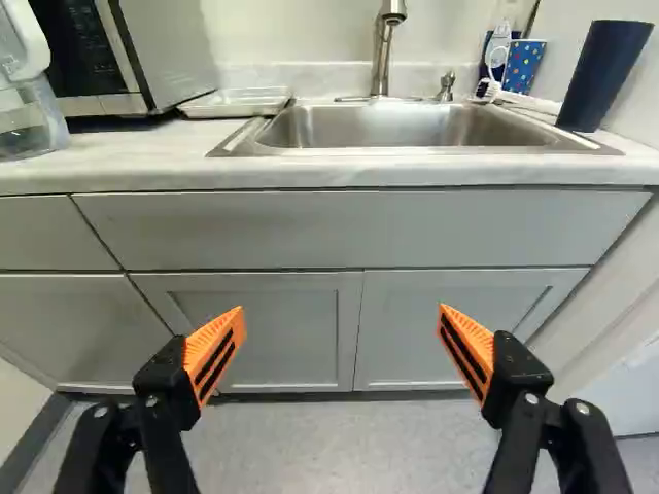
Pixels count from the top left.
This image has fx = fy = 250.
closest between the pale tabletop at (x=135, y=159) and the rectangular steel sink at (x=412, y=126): pale tabletop
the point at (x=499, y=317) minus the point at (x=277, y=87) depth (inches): -8
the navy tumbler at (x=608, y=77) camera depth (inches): 15
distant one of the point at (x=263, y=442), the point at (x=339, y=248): point at (x=263, y=442)
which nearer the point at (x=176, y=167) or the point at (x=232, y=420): point at (x=176, y=167)
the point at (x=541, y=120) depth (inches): 20
